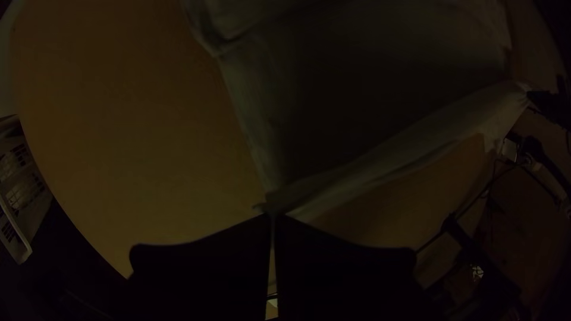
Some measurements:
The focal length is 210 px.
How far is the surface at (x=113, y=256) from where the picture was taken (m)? Roughly 0.221 m from the viewpoint.
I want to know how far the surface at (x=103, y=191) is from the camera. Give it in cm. 18.0 cm or so.
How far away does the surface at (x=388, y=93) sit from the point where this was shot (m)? It's roughly 0.181 m from the lens.
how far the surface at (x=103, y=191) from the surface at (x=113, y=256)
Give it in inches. Close to 5.0 in.
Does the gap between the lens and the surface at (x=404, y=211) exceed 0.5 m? No.
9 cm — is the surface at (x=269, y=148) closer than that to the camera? No.
